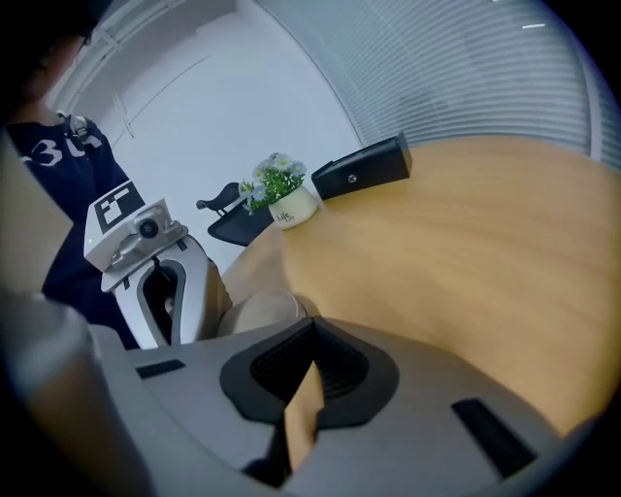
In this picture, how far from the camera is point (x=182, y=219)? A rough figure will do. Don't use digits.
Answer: thirty-six inches
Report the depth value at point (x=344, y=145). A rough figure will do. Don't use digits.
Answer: thirty-four inches
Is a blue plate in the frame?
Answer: nope
